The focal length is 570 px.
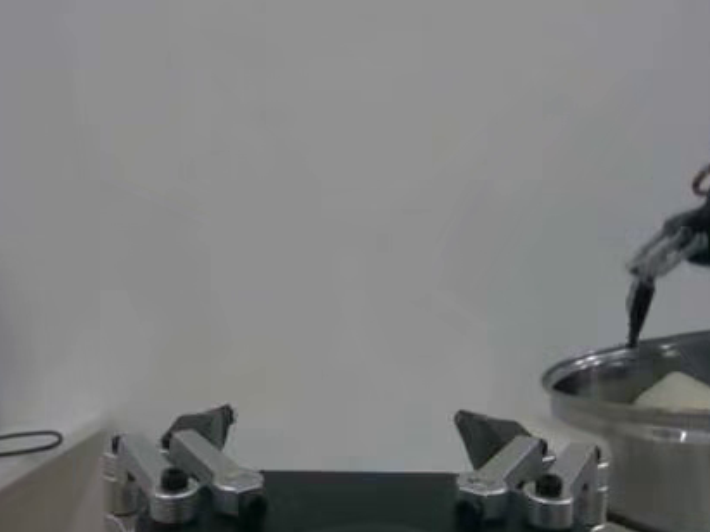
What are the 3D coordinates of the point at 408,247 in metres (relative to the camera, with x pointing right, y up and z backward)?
(0.065, 0.022, -0.713)

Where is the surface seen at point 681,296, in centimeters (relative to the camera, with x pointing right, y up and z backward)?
(39.6, -3.7, -70.9)

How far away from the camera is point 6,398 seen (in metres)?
0.71

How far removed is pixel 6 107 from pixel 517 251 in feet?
2.26

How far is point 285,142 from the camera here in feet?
2.36

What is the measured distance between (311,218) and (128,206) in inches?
9.40

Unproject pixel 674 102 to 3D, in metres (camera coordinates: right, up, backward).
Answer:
(0.386, 0.197, -0.711)

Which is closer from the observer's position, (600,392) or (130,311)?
(600,392)

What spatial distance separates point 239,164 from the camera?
2.364 feet

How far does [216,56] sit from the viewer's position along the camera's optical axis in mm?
727

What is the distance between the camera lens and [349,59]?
72.2 centimetres

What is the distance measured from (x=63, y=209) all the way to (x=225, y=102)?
0.26m

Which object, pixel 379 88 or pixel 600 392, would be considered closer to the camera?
pixel 600 392

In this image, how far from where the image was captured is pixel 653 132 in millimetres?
710

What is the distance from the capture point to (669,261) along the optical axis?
44.9cm

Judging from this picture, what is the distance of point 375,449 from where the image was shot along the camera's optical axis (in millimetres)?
710

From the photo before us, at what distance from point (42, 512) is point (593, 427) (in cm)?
69.5

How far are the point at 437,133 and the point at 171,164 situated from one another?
1.115 ft

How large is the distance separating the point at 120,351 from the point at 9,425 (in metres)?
0.18

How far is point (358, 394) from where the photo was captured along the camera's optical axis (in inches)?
27.98
